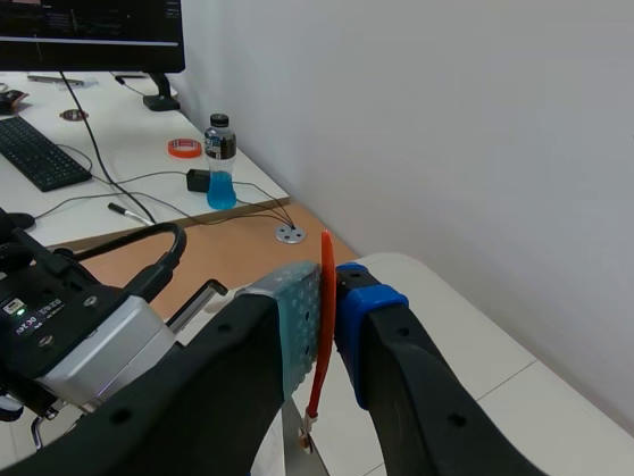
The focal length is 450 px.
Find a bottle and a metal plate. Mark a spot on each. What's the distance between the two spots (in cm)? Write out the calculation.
Bottle: at (220, 142), depth ≈ 99.0 cm
Metal plate: at (289, 235), depth ≈ 107.0 cm
Gap in the image plane ≈ 24.6 cm
Depth gap = 107.0 − 99.0 = 8.0 cm
Straight-line distance = √(gap in the image plane² + depth gap²) = √(24.6² + 8.0²) = 25.9 cm
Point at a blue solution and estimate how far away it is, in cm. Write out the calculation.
Location: (220, 193)
Edges: (221, 170), (221, 209)
Span in the image = 209 − 170 = 39 px
Real span ≈ 9.4 cm
Distance from the camera = focal length × real span ÷ span in the image = 450 × 9.4 ÷ 39 = 108.5 cm
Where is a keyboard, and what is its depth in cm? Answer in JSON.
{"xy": [43, 164], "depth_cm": 108.7}
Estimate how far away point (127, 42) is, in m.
1.206
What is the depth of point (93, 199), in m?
1.033
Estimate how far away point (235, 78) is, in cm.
129.3
